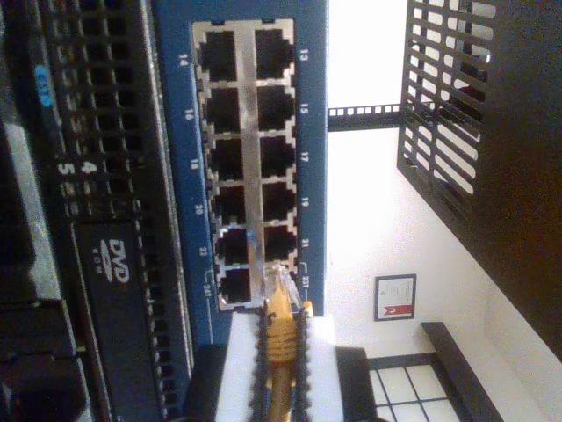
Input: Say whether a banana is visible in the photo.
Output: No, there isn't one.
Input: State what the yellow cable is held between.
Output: The gripper's jaws
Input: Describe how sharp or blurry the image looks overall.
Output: The image is somewhat soft and grainy, with little fine detail.
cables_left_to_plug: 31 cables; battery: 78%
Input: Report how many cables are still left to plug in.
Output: There are 31 cables left to plug in.
Input: What's the z-distance of the blue switch near column 316, row 132 from the camera? Reply in plain English.
Output: The blue switch near column 316, row 132 is at a depth of 0.150 meters.
